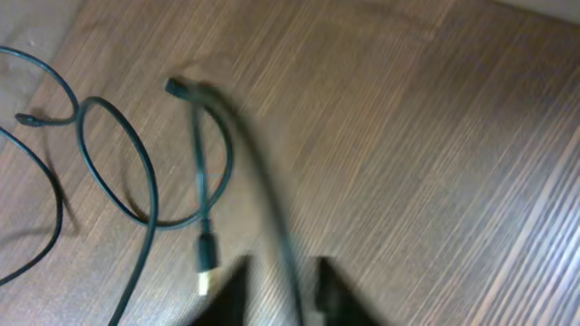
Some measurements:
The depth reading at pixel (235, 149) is 280 mm.
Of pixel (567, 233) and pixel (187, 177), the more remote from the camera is pixel (187, 177).
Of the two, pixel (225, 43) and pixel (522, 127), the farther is pixel (225, 43).
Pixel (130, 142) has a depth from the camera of 312 mm.
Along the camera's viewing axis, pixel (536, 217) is 212 mm out.
